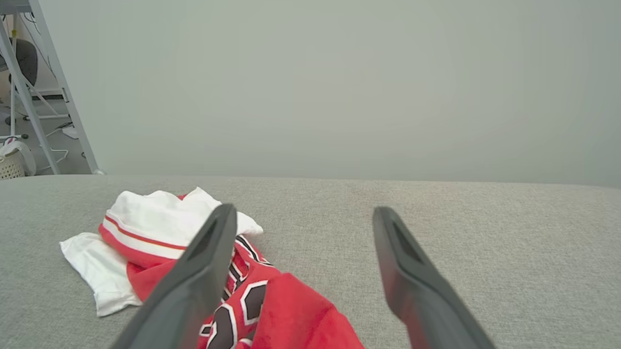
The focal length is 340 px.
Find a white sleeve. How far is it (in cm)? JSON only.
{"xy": [95, 260], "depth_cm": 31.3}
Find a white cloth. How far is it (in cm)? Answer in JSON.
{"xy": [155, 220], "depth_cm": 30.1}
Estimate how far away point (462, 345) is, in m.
0.06
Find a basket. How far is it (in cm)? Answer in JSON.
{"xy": [9, 165], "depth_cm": 127.8}
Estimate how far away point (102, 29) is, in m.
0.66
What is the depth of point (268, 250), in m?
0.32
